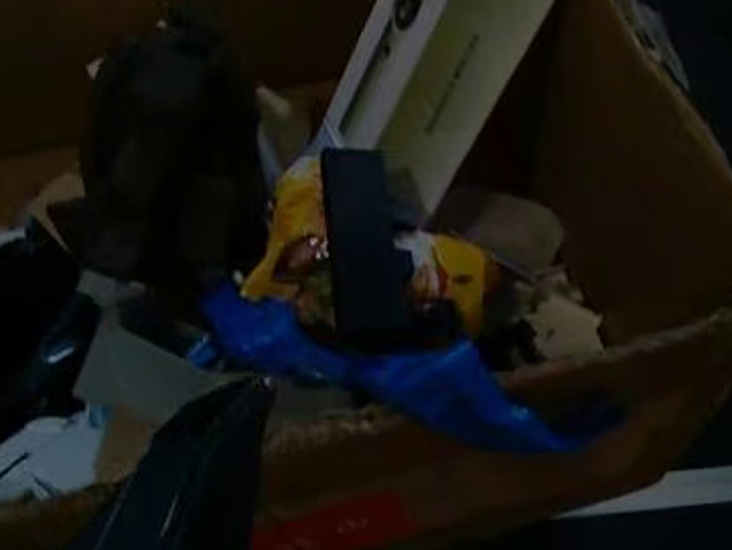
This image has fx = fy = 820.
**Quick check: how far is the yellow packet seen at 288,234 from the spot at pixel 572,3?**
The distance is about 14 cm.

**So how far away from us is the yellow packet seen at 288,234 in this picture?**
33 cm, roughly.

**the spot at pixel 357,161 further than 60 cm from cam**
no

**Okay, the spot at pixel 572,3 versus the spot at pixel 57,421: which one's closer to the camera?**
The spot at pixel 572,3 is nearer.

